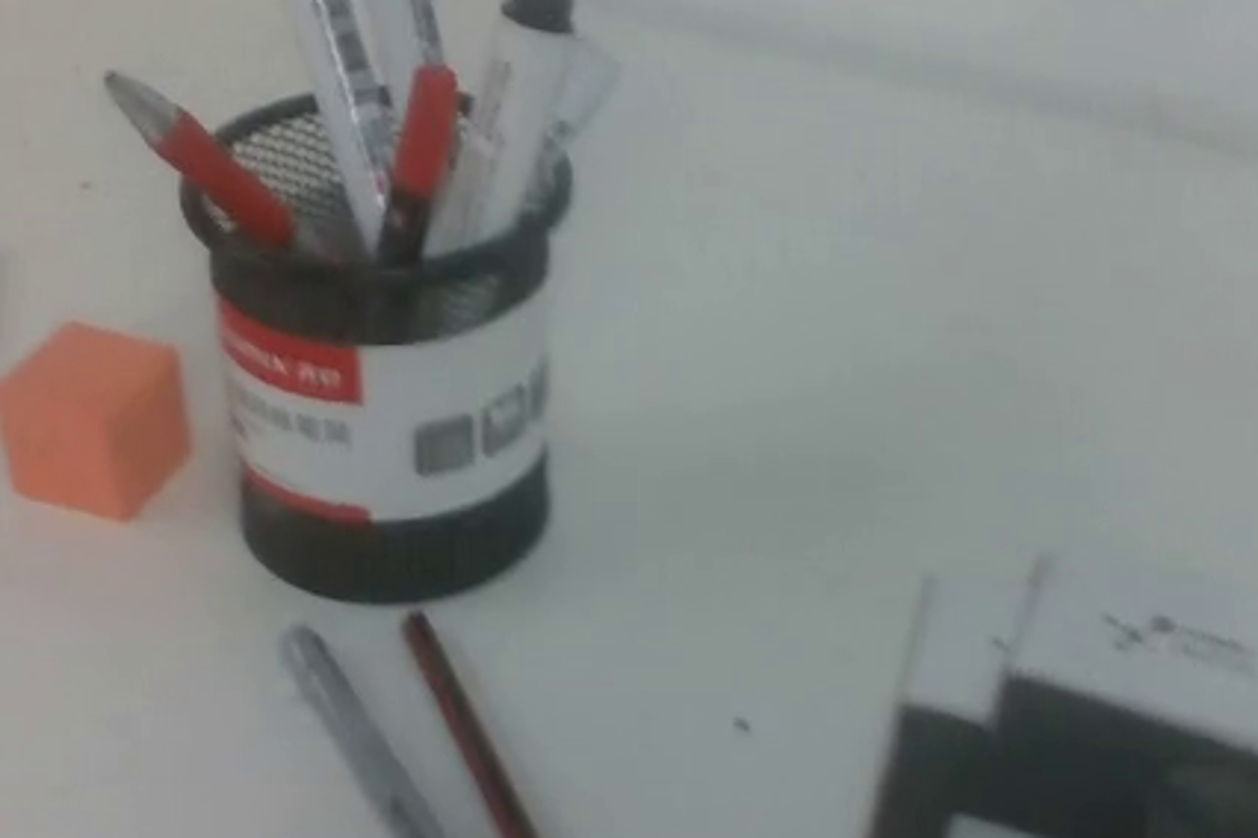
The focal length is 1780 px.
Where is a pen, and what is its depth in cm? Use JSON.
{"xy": [172, 134], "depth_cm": 43.2}
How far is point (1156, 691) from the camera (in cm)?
44.1
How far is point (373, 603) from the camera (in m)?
0.47
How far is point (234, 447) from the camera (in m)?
0.53
